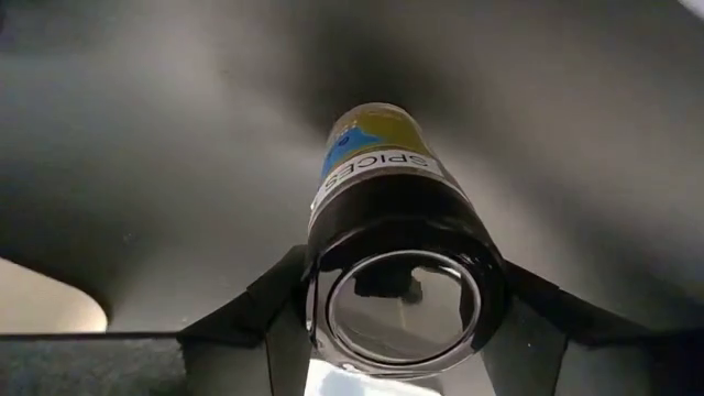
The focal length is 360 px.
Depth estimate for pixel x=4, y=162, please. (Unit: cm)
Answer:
16.8 centimeters
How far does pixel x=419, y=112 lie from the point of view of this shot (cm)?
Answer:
15.9 centimeters
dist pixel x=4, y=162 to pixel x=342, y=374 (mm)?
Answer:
213 millimeters
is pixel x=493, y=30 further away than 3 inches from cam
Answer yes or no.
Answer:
Yes
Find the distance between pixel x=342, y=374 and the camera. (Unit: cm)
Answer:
22.7 centimeters
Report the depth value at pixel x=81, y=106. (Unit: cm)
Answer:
15.7 centimeters
